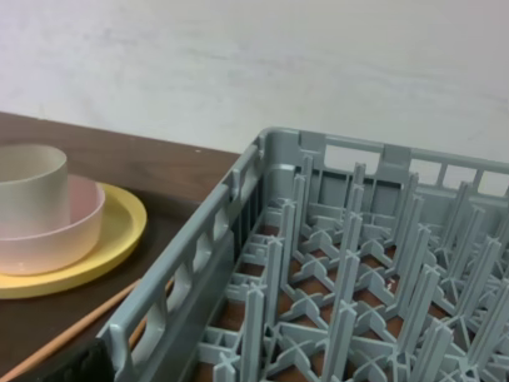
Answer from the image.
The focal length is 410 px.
The way the pale pink bowl near x=36, y=254 must go, vertically in the frame, to land at the white cup is up.
To align with the gripper, the white cup must be shifted in the image frame to the right.
Horizontal side of the pale pink bowl near x=36, y=254 where the fingertips appear: right
